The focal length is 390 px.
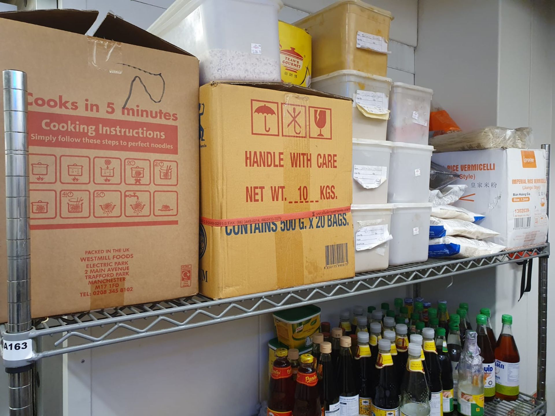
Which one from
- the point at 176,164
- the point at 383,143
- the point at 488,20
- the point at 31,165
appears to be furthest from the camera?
the point at 488,20

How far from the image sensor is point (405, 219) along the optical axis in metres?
1.18

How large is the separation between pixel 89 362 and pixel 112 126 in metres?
0.67

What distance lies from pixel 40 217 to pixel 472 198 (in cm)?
143

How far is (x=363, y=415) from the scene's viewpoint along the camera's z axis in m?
1.19

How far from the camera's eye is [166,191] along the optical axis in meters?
0.77

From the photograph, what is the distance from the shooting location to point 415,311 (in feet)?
5.27

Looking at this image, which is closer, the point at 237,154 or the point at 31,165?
the point at 31,165

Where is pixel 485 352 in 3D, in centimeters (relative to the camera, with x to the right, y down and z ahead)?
(81, 57, 153)

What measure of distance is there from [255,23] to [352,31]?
367mm

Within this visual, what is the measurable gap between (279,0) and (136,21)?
1.51ft

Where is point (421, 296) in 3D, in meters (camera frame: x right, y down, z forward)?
(0.69, 0.43, 1.89)

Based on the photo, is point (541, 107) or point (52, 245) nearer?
point (52, 245)

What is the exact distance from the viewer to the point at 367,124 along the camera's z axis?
111 centimetres

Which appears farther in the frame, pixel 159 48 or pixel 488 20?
pixel 488 20

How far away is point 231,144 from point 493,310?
1.43 m

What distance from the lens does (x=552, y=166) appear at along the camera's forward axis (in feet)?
6.56

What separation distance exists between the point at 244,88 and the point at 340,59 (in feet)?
1.40

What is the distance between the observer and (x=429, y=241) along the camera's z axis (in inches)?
50.9

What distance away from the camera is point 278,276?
0.85 metres

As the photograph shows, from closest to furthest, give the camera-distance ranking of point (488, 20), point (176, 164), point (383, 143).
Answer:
1. point (176, 164)
2. point (383, 143)
3. point (488, 20)

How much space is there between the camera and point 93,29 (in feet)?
3.45

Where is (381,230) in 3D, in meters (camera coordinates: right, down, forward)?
(0.29, 0.06, 1.10)
